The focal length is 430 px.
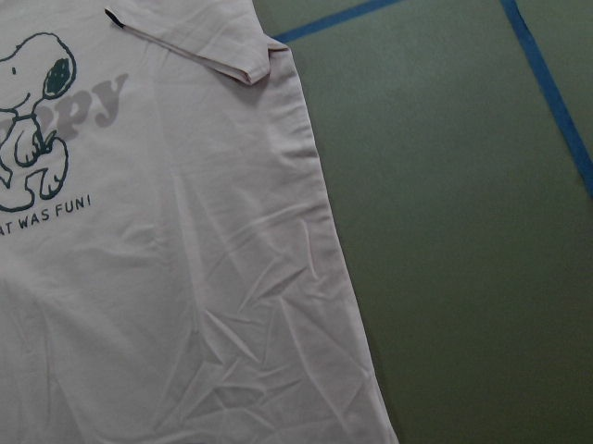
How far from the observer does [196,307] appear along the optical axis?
310 millimetres

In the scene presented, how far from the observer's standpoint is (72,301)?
1.093 ft

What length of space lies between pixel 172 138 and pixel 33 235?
142 millimetres

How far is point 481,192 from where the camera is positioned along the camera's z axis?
28.6cm

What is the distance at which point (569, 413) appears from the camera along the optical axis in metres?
0.247

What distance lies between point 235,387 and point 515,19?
0.326 metres

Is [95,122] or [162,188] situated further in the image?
[95,122]

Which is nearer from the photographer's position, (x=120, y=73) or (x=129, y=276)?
(x=129, y=276)

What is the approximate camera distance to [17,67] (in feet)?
1.317

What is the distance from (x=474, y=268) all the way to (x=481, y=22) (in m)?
0.180

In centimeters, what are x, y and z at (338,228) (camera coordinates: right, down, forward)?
(2.9, 0.6, 30.1)

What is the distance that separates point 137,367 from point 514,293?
0.860 ft

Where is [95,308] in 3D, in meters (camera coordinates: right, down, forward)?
(-0.154, 0.067, 0.328)

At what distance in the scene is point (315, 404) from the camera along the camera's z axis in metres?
0.278

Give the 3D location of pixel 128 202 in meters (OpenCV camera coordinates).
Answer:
(-0.135, -0.015, 0.342)

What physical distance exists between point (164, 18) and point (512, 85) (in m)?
0.291

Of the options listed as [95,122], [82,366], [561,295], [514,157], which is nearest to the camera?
[561,295]

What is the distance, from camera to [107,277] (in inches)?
13.05

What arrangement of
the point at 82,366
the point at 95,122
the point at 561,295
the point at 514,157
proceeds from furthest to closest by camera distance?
the point at 95,122 > the point at 82,366 > the point at 514,157 > the point at 561,295

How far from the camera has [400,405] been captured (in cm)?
26.8

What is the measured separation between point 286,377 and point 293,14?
0.281 m

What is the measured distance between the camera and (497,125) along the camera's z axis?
293 mm

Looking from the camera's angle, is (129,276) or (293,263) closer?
(293,263)
